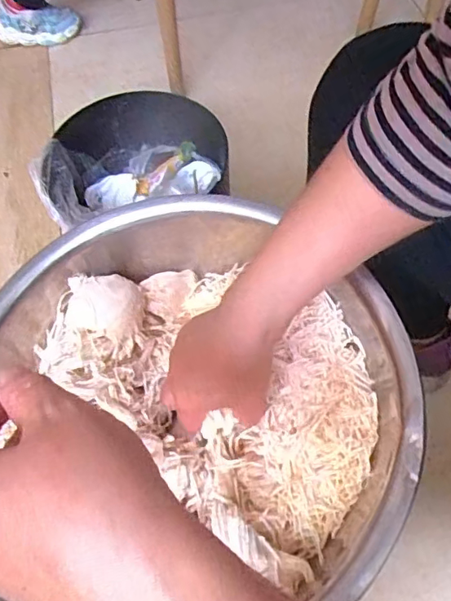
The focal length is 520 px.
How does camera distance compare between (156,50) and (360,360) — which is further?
(156,50)

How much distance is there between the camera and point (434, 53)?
285mm

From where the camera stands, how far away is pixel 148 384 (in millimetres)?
458

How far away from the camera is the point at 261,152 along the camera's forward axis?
3.009ft

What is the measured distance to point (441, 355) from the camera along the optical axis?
643 mm

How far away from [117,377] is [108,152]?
1.289 ft

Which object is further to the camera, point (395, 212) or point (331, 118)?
point (331, 118)

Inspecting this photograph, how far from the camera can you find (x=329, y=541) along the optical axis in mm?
382

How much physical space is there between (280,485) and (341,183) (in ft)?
0.75

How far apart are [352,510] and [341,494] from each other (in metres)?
0.01

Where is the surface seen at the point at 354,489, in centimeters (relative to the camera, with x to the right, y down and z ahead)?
(9.3, 13.6, 38.4)

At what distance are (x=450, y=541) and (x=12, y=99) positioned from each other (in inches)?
42.56

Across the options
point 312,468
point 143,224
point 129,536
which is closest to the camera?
point 129,536

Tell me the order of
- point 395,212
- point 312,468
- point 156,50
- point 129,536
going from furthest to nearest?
point 156,50
point 312,468
point 395,212
point 129,536

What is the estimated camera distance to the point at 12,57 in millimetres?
1103

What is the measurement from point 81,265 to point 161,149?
0.30m

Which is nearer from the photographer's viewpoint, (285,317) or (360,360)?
(285,317)

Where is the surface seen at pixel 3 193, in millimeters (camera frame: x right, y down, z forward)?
(-389, -188, 910)

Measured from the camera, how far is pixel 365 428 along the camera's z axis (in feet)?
1.26

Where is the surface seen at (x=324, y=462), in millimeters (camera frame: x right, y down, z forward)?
(73, 119, 391)

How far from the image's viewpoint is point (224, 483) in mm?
402

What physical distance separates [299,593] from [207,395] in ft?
0.47

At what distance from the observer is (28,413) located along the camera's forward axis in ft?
0.62
